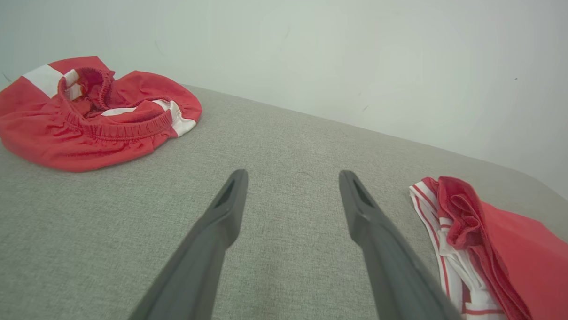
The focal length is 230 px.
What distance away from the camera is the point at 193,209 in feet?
0.681

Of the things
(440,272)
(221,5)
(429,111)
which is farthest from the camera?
(429,111)

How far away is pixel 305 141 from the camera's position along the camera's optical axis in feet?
1.149

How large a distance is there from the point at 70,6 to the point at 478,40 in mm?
1031

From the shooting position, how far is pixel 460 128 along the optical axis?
0.697 m

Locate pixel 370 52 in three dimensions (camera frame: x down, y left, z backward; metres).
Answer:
(-0.280, -0.225, -0.593)

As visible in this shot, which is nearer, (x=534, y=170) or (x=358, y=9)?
(x=358, y=9)

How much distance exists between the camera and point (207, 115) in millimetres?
354

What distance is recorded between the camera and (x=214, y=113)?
36.3 centimetres

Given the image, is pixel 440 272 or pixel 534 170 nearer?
pixel 440 272

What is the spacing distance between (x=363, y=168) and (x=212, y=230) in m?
0.287

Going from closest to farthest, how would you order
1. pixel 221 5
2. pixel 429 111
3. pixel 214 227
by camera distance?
pixel 214 227
pixel 221 5
pixel 429 111

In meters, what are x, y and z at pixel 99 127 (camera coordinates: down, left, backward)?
(-0.033, 0.187, -0.225)

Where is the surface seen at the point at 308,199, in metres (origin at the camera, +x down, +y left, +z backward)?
(0.043, -0.028, -0.248)

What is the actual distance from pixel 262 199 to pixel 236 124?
157 millimetres

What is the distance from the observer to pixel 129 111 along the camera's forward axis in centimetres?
27.8

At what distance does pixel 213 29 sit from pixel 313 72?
10.66 inches

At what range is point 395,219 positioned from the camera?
0.834ft

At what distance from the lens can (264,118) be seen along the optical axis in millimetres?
392

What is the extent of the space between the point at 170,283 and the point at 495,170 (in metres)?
0.647

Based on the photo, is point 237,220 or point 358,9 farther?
point 358,9

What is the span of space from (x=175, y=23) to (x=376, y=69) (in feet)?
1.718

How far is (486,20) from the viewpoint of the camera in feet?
1.814
